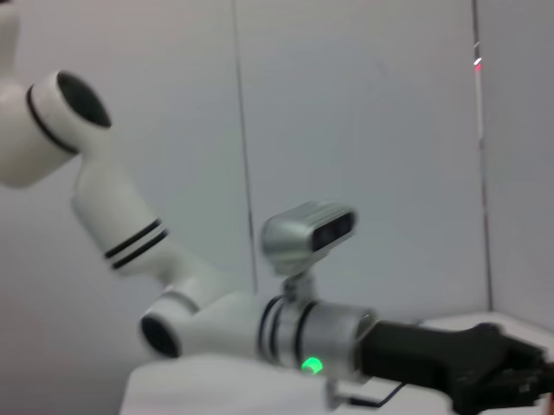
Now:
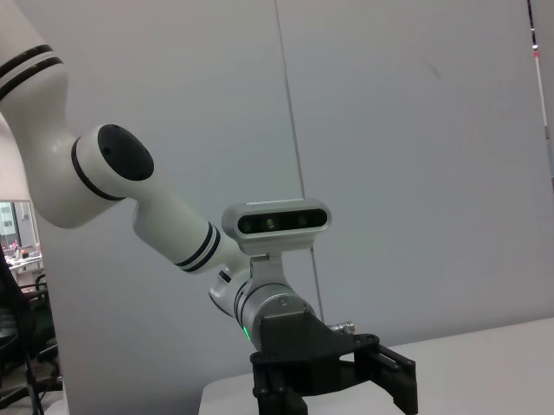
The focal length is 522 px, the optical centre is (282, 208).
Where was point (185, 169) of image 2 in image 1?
[128, 146]
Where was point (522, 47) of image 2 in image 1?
[464, 58]
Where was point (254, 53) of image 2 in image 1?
[208, 36]
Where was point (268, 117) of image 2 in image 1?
[218, 102]
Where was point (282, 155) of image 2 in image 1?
[229, 141]
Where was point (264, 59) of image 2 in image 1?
[218, 43]
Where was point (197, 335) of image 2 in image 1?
[128, 317]
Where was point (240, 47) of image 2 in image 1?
[194, 28]
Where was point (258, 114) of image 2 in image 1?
[208, 98]
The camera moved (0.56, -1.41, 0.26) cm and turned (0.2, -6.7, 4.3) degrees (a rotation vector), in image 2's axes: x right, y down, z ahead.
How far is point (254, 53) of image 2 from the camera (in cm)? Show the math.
Match in image 1: (208, 36)
Lens distortion: small
Corrected for the turn = (208, 36) rotated by (-0.2, 6.7, -4.3) degrees = (257, 44)
Disparity in y = 44 - 53 = -9 px, too small to triangulate
Depth ~ 81.2 cm
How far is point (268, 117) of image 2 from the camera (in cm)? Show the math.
Match in image 1: (218, 102)
Lens distortion: small
Corrected for the turn = (218, 102) rotated by (-0.2, 6.7, -4.3) degrees = (272, 108)
Disparity in y = 108 - 117 = -9 px, too small to triangulate
Depth ~ 82.0 cm
